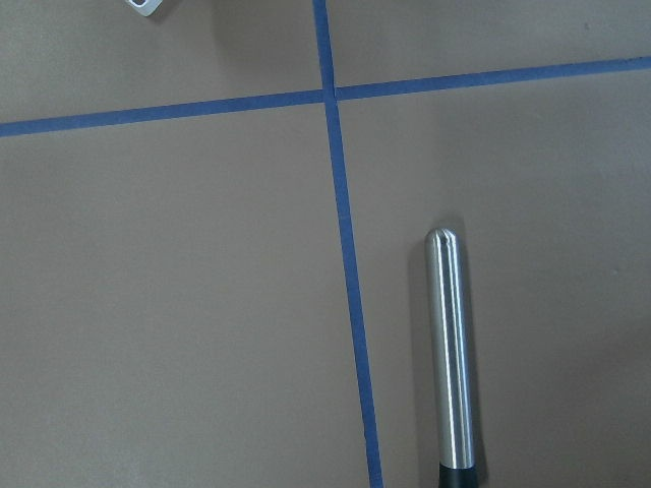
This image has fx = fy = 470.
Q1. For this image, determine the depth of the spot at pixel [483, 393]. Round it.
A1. 37 centimeters.

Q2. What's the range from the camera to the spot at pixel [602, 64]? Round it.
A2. 37 centimeters.

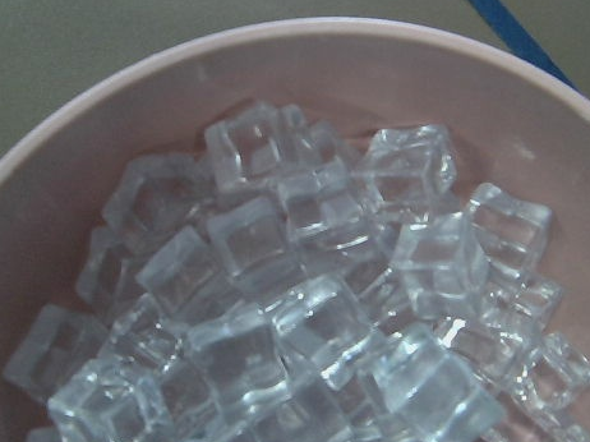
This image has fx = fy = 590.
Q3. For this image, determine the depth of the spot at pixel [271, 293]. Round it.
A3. 17 centimeters.

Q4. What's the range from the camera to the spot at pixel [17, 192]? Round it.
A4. 13 centimeters.

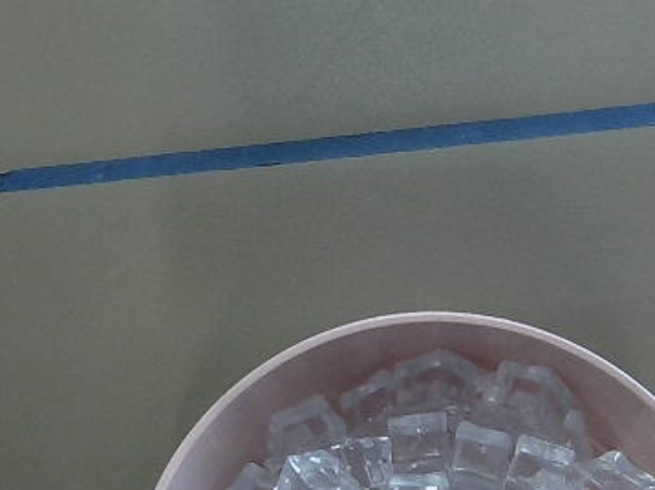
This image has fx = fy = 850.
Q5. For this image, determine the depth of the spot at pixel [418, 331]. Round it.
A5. 29 centimeters.

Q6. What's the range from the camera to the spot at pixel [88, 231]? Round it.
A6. 40 centimeters.

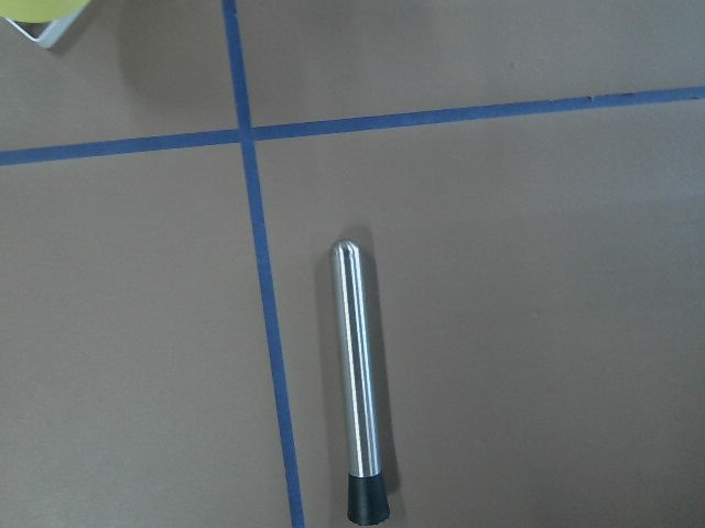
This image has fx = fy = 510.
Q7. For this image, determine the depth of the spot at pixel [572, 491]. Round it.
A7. 42 centimeters.

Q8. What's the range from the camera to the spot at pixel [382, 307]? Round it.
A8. 39 centimeters.

